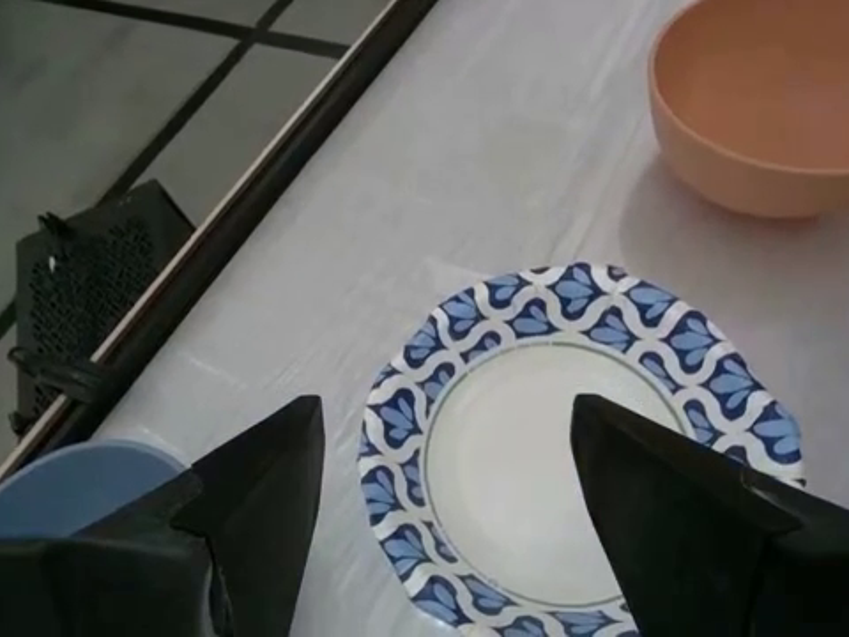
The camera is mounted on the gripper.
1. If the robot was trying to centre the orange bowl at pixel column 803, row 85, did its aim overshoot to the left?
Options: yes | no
yes
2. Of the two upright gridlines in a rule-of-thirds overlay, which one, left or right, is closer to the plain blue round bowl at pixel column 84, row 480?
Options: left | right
left
